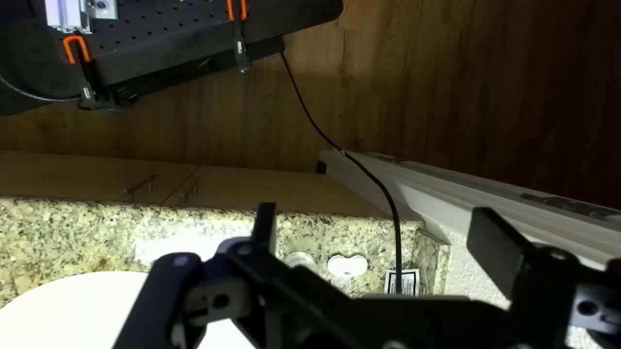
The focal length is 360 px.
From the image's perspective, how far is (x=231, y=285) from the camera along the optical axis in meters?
0.111

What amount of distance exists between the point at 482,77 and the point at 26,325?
1.622 metres

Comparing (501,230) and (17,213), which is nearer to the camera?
(501,230)

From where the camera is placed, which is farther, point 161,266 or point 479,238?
point 479,238

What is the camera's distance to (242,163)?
1.378m

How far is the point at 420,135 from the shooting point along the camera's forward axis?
1.491 metres

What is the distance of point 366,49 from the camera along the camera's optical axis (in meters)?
1.394

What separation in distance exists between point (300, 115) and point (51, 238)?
1.008 metres

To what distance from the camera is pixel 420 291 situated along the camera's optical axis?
1.727ft

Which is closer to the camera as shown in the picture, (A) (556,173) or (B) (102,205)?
(B) (102,205)

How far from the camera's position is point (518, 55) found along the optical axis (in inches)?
59.47

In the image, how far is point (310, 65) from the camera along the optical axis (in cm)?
136.5

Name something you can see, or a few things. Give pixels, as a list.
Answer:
- black cable [356,162]

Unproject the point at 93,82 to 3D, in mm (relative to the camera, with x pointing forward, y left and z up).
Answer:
(561, 342, 148)

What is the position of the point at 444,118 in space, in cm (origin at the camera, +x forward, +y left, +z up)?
(149.7, -56.2, 24.6)

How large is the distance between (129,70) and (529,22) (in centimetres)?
159.3

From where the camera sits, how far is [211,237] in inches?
20.13

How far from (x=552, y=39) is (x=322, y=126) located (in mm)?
1066
